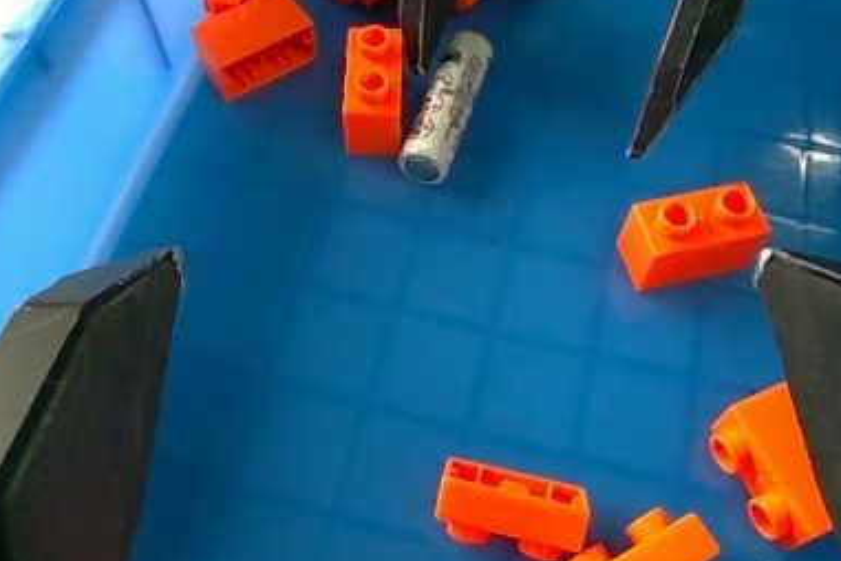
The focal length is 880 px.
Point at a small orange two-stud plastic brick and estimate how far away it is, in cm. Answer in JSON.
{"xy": [758, 438], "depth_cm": 17.8}
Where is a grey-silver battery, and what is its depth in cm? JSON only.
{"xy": [429, 151], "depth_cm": 21.8}
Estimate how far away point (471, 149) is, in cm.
23.5
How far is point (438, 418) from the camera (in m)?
0.197
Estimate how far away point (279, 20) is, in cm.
23.8
